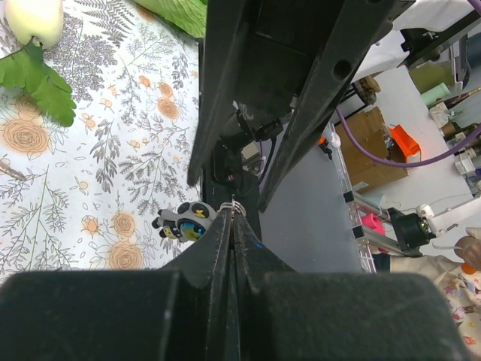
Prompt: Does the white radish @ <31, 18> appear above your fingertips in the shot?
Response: yes

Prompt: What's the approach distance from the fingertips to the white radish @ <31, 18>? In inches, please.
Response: 10.7 in

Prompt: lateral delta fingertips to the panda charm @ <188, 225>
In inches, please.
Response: left by 1.1 in

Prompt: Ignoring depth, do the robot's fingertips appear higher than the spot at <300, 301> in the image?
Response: yes

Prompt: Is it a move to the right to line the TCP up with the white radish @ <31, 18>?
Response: no

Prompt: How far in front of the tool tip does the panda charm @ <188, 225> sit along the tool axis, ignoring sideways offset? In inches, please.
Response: 0.5 in

